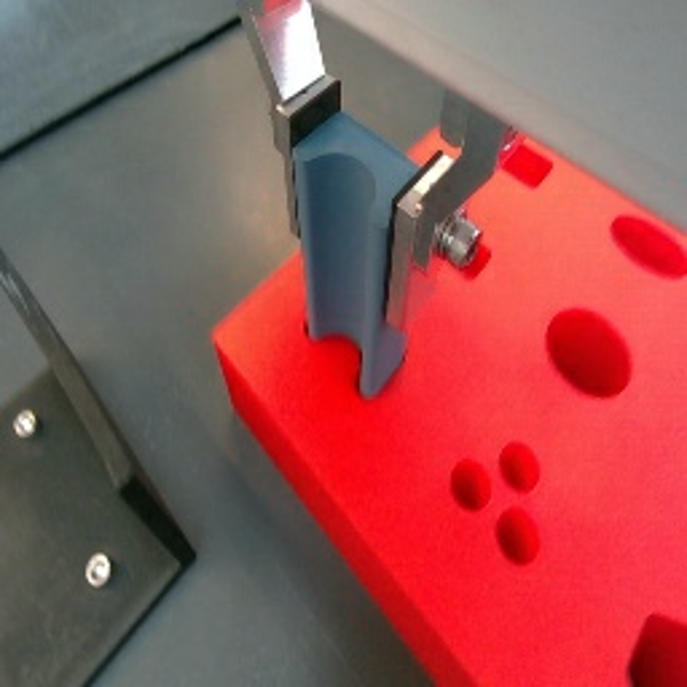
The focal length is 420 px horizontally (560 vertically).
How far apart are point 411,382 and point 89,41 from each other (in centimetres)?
34.8

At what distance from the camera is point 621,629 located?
130 mm

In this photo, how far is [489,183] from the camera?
0.737 ft

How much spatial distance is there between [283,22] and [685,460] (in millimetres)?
183

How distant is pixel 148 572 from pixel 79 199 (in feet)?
0.708

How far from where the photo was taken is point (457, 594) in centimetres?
13.5

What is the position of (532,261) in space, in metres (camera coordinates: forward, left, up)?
(0.199, -0.094, 0.029)

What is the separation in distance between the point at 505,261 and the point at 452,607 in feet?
0.401

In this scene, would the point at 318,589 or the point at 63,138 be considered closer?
the point at 318,589

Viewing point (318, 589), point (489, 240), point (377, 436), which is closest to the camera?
point (377, 436)

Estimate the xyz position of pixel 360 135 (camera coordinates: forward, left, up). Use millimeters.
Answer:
(138, -8, 51)

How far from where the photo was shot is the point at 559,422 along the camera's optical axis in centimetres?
16.2

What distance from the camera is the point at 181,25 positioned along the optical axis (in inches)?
14.64

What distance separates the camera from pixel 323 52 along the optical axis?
381 millimetres

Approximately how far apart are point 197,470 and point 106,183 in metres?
0.192

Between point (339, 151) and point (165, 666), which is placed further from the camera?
point (165, 666)

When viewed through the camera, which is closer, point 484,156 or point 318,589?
point 484,156

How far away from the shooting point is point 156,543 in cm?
18.2

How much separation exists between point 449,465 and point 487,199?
0.117 meters

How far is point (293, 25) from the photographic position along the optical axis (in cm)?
13.0

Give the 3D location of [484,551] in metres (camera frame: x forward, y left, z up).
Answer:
(0.141, -0.050, -0.053)

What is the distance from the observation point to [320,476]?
0.500ft

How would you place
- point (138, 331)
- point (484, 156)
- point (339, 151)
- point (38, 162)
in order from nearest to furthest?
point (484, 156), point (339, 151), point (138, 331), point (38, 162)
